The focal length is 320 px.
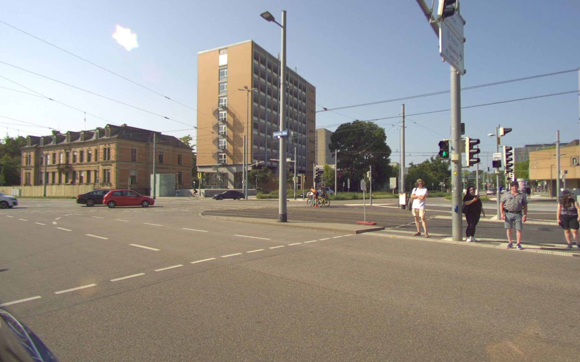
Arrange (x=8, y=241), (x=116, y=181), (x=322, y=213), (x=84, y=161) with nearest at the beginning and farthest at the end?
1. (x=8, y=241)
2. (x=322, y=213)
3. (x=116, y=181)
4. (x=84, y=161)

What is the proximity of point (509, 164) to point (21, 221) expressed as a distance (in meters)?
23.6

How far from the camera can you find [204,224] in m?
13.8

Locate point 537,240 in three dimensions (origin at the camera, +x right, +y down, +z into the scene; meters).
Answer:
(7.67, 1.78, 10.16)

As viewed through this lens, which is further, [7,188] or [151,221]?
[7,188]

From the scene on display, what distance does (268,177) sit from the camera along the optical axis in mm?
78614

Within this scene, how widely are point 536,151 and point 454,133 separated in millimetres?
57590

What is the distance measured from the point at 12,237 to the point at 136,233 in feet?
11.3

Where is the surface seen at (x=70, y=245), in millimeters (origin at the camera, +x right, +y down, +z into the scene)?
(-5491, 1566, 8065)

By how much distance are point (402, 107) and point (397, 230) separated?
48.7ft

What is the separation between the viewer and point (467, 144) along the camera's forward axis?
376 inches

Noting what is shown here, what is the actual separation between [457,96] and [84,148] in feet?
245

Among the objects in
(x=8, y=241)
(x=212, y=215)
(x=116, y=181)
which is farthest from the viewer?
(x=116, y=181)

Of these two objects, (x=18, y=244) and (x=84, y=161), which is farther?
(x=84, y=161)

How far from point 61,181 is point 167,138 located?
78.9 ft

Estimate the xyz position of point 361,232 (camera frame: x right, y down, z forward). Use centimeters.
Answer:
(241, 168, 1104)

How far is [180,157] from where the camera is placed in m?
76.2

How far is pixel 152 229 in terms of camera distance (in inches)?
461

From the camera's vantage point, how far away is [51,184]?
7253 centimetres

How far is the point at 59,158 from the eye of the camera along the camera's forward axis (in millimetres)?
71408

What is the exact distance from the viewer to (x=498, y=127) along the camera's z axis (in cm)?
1673

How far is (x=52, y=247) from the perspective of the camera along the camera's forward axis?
7848 millimetres

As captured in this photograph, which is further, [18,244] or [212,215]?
[212,215]
